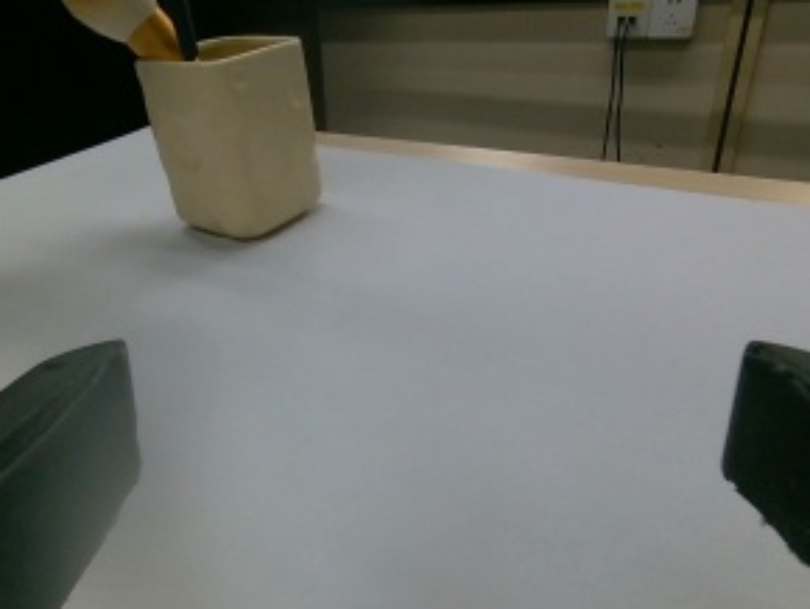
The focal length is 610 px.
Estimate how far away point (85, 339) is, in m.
0.303
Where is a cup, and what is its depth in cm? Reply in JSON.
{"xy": [227, 101], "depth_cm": 33.4}
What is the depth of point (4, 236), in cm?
43.6
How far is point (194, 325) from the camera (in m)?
0.305
